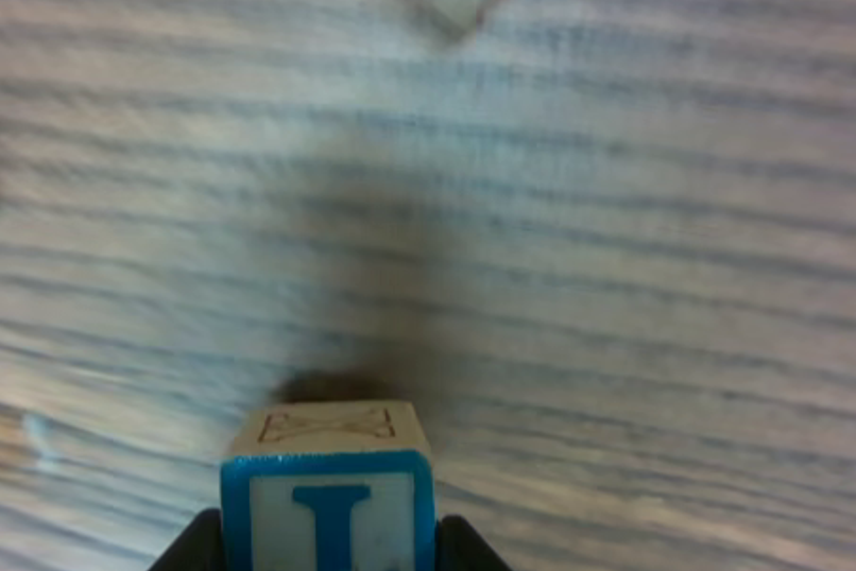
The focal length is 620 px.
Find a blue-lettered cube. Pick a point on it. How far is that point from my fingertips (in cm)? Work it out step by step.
Where the fingertips would meet: pixel (348, 546), depth: about 9.5 cm
Blue-lettered cube: pixel (327, 486), depth: about 8.3 cm
Forward = object depth - fingertip depth = 8.3 - 9.5 = -1.2 cm
Right of the fingertips: about -0.3 cm
Down from the fingertips: about -1.2 cm
Total distance = sqrt(forward^2 + right^2 + down^2) = sqrt((-1.2)^2 + (-0.3)^2 + (-1.2)^2) = 1.7 cm
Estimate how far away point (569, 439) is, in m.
0.123
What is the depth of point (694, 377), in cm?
12.1
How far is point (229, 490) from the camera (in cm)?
8.4
